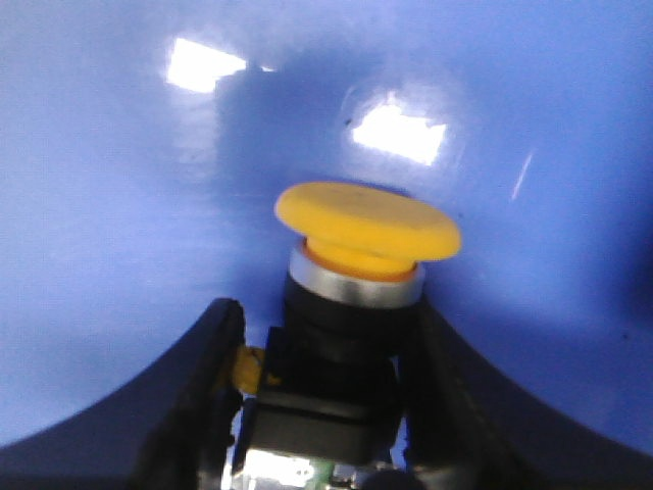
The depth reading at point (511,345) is 137 mm.
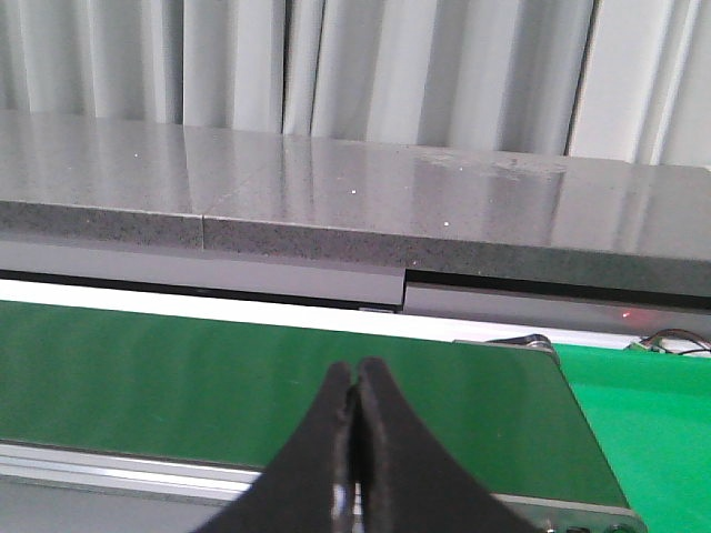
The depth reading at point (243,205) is 626 mm.
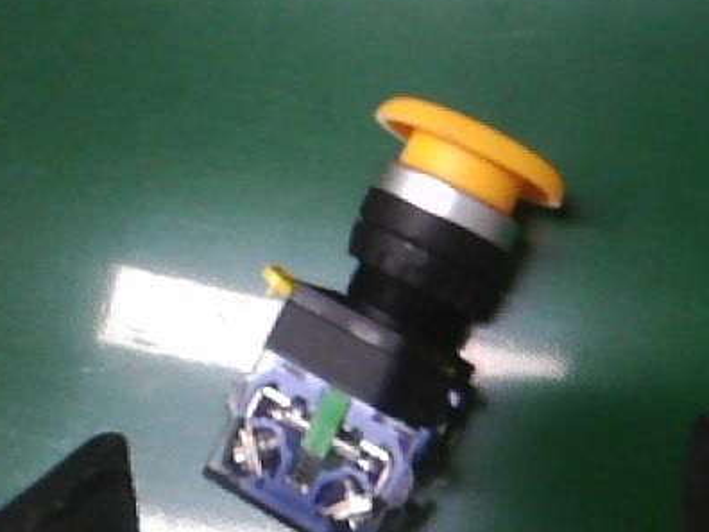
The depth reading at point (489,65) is 192 mm.
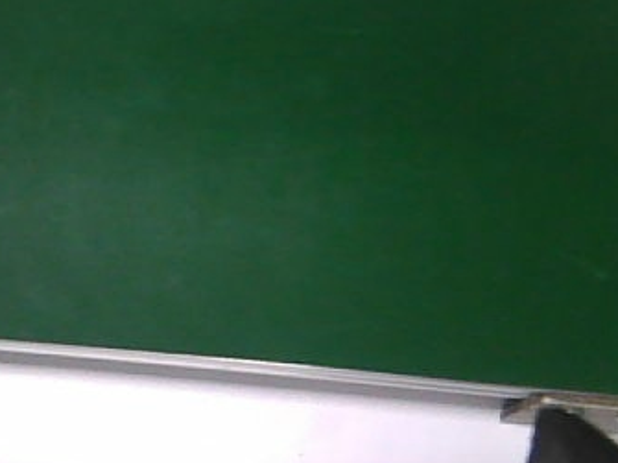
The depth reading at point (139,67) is 261 mm.
